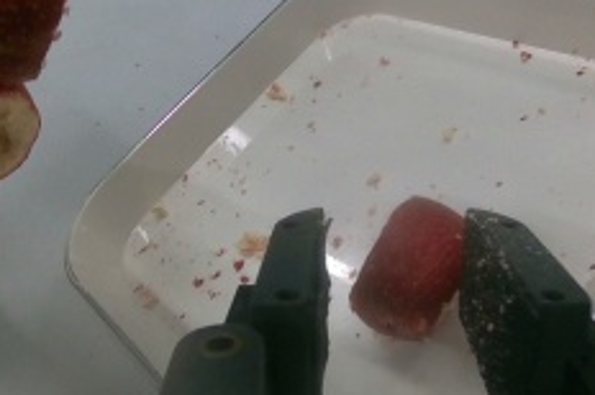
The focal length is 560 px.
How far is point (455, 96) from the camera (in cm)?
17.1
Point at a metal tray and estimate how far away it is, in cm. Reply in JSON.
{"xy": [514, 98], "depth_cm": 16.2}
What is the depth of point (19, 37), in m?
0.097
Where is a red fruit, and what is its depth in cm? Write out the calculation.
Position in the image: (411, 268)
Opposite edges: (379, 331), (448, 208)
Size in pixels = sqrt((448 - 379)^2 + (331 - 208)^2) = 141 px
Real size: about 2.6 cm
Distance from the camera = focal length * real size / size in pixels = 560 * 2.6 / 141 = 10.3 cm
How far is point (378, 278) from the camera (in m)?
0.100
